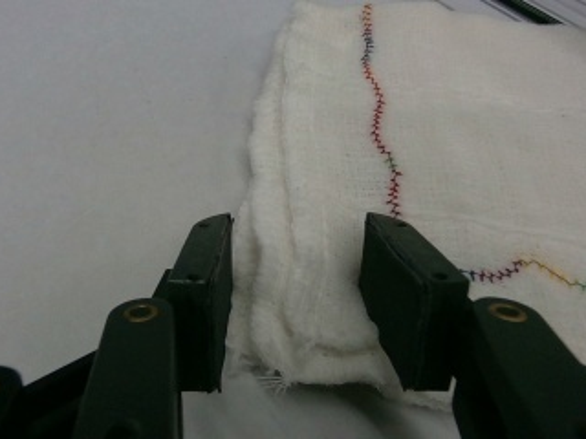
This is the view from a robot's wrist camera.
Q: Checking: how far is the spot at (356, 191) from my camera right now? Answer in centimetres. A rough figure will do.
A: 12 cm.
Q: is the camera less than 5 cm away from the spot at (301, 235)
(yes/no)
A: No.
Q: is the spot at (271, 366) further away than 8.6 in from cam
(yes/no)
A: No.
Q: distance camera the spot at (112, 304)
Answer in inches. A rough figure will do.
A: 4 in.
